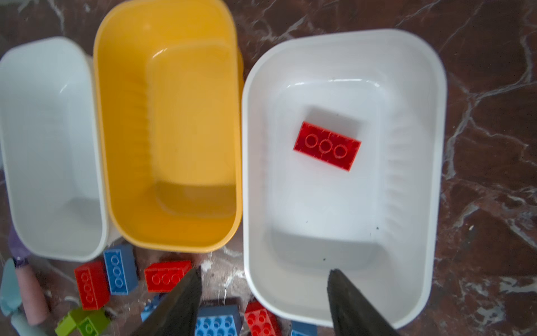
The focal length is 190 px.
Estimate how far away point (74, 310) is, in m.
0.306
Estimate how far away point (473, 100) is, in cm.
19.5
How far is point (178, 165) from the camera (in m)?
0.267
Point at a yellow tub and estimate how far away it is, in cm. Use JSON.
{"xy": [168, 61], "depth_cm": 25.4}
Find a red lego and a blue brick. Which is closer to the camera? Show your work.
Red lego: pixel (319, 142), depth ≈ 20.7 cm
Blue brick: pixel (120, 264), depth ≈ 28.1 cm
Compare the depths: 20.7 < 28.1
Closer: red lego
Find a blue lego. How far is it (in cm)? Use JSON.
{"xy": [219, 320], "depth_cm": 25.7}
